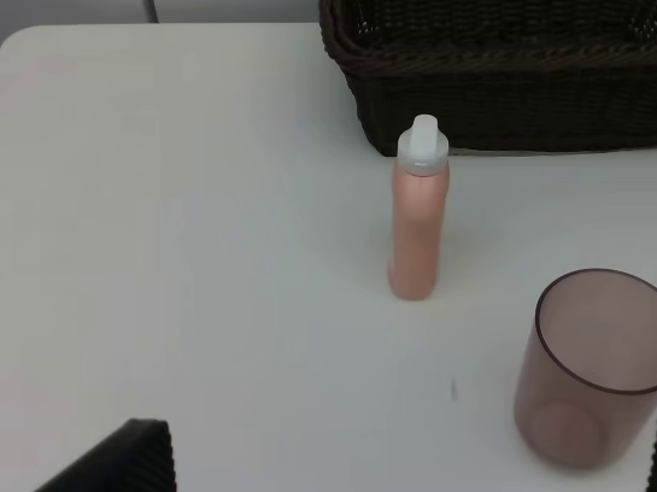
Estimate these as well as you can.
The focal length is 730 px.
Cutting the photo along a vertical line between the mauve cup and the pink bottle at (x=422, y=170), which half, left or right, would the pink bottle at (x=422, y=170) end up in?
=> left
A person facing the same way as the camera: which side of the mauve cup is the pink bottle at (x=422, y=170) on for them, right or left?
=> left
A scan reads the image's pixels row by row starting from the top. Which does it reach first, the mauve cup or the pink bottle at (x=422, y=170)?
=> the pink bottle
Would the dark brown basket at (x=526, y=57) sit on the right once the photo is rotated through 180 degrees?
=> no
